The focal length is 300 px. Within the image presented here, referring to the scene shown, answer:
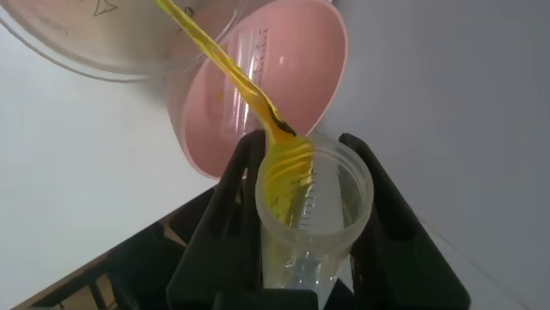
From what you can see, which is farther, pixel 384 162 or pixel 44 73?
pixel 384 162

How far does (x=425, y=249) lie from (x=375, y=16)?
261 mm

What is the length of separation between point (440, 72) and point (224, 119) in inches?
7.56

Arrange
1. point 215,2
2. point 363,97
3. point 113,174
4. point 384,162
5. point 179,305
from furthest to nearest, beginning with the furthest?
point 384,162, point 363,97, point 113,174, point 215,2, point 179,305

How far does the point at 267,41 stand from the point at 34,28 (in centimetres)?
15.5

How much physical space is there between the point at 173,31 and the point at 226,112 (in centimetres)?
8.4

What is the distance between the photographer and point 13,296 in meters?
0.277

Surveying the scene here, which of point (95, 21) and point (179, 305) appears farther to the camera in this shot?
point (95, 21)

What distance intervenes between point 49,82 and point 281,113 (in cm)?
18.0

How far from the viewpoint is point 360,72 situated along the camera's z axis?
1.077 ft

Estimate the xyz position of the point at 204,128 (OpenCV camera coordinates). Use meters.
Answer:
(-0.060, -0.022, 0.258)

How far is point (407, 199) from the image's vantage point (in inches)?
14.71

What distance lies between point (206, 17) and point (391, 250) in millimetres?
186

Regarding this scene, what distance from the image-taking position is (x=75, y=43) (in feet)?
0.593

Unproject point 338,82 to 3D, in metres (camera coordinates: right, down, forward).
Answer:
(0.055, -0.063, 0.265)

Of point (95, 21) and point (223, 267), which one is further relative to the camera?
point (95, 21)

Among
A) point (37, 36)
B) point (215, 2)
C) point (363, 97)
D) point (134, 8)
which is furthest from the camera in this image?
point (363, 97)

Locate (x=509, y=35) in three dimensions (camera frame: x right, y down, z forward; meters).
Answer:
(0.160, -0.082, 0.205)

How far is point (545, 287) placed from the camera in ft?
0.919

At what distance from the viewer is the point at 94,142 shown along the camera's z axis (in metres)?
0.231

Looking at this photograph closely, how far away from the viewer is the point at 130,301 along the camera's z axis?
764 millimetres

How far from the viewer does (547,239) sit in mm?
255

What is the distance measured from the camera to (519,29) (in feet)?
0.651
